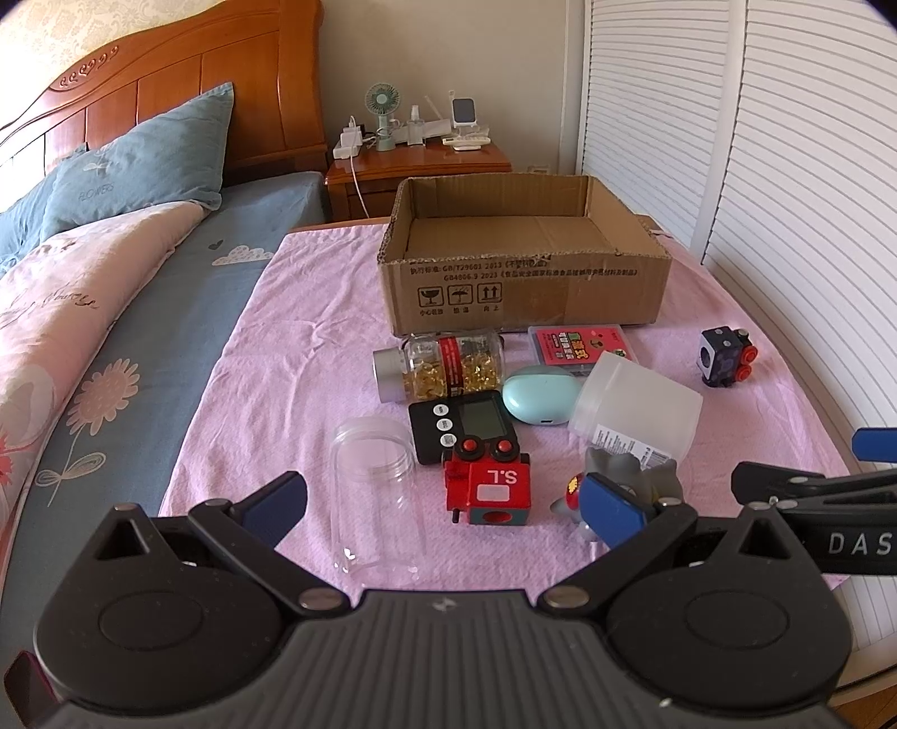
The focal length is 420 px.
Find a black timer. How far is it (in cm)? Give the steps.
Pixel: (447, 421)
Endpoints: (413, 435), (511, 417)
Size in the image = √((511 - 413)² + (435 - 417)²) = 100 px
Real size ≈ 7.0 cm
Distance from the camera = focal length × real size / size in the image = 420 × 7.0 / 100 = 29.4 cm
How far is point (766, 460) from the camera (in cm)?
25.2
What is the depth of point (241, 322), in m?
0.41
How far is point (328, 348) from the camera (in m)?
0.36
